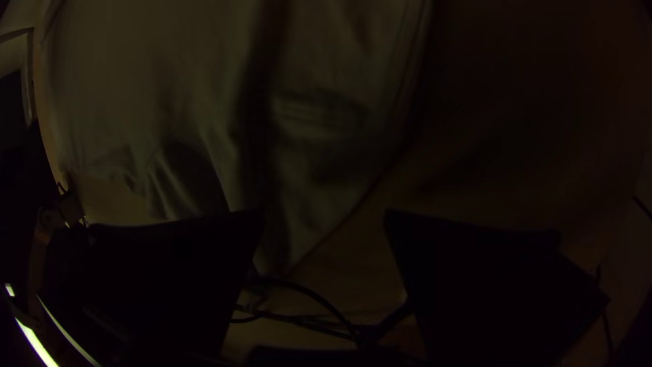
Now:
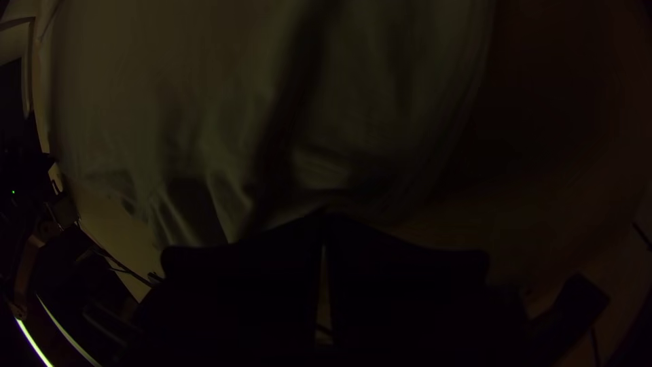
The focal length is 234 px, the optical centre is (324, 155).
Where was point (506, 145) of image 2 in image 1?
[475, 82]
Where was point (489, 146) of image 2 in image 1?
[456, 82]
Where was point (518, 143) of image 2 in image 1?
[488, 80]
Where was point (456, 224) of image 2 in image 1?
[436, 168]
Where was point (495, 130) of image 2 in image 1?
[460, 67]
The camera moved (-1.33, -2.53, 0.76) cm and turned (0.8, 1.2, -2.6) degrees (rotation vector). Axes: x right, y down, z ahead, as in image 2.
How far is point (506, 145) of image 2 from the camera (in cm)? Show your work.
Same point in image 1: (475, 82)
Lens distortion: too large to triangulate
Depth ≈ 8.4 cm
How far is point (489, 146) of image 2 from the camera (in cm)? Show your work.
Same point in image 1: (456, 82)
Lens distortion: too large to triangulate
Depth ≈ 8.6 cm
